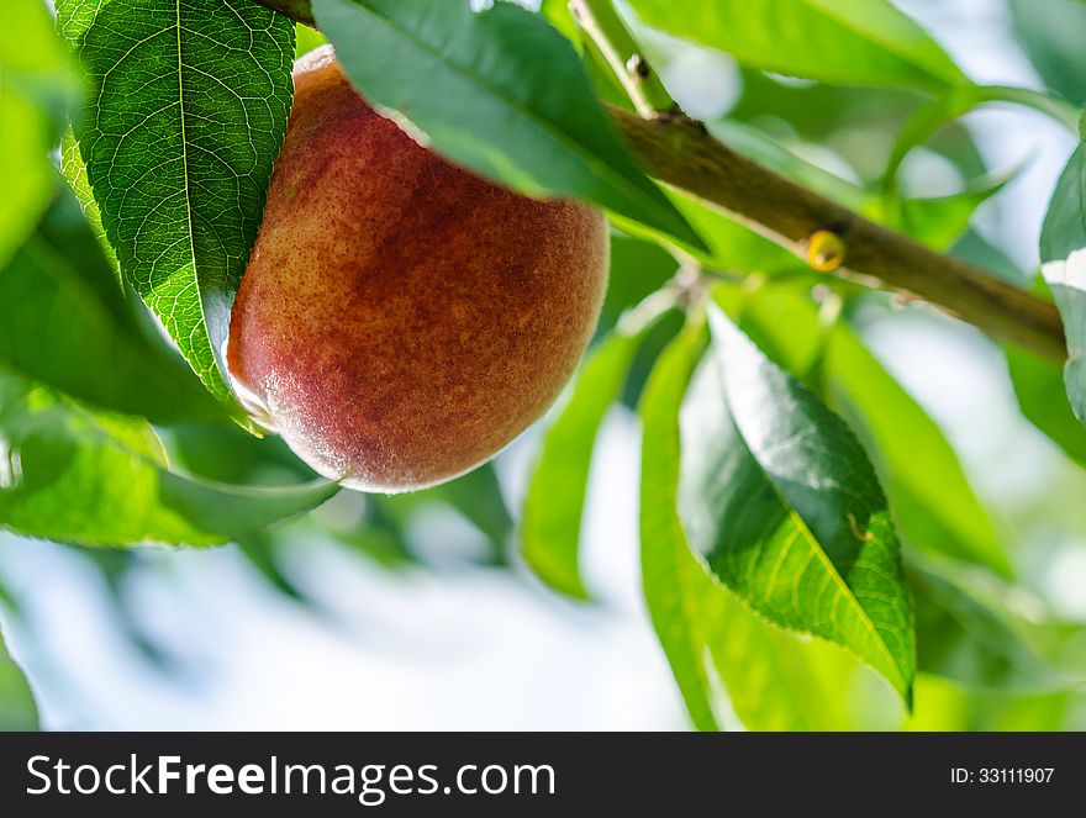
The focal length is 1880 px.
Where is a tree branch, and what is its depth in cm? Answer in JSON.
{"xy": [863, 237], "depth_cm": 34.6}
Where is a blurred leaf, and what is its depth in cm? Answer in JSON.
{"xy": [665, 536], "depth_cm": 40.8}
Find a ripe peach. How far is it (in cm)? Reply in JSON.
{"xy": [405, 297], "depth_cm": 30.1}
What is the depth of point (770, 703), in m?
0.432
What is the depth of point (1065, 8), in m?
0.416
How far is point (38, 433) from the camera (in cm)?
34.7
